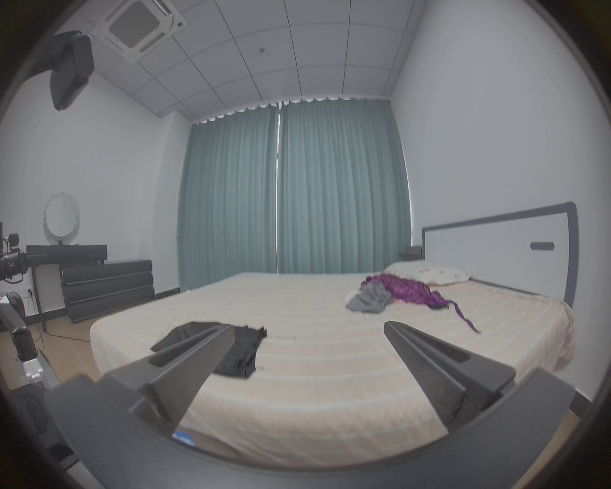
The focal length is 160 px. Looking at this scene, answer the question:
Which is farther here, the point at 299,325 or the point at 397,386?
the point at 299,325

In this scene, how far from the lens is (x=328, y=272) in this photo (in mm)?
1955

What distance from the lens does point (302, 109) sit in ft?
6.54

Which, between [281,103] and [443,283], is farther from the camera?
[281,103]

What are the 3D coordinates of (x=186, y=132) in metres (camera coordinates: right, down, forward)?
(-2.053, -1.945, 2.131)

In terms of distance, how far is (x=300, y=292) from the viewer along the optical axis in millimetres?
1017

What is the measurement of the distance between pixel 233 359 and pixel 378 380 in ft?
1.16

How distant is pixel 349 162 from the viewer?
1.92m

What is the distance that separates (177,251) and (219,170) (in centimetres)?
141.4

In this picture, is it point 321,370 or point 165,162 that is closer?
point 321,370

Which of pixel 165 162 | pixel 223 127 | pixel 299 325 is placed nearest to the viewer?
pixel 299 325

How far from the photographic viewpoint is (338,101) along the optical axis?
194.6cm

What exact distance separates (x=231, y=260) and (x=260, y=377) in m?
2.00

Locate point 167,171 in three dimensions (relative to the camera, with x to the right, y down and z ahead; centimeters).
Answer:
(-207.9, -109.9, 190.5)

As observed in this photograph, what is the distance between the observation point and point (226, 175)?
2108 mm

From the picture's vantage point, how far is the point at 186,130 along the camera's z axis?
2.11 metres

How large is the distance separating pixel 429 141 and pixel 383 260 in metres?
1.43

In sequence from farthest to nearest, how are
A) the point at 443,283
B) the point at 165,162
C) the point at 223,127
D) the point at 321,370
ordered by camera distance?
the point at 223,127 > the point at 165,162 > the point at 443,283 > the point at 321,370

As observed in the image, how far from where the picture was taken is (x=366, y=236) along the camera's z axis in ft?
6.29

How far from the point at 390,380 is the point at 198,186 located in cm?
287.3

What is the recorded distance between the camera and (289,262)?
6.586 ft

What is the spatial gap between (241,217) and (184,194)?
115.9cm

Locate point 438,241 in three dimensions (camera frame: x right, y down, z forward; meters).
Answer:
(1.239, -0.035, 1.289)
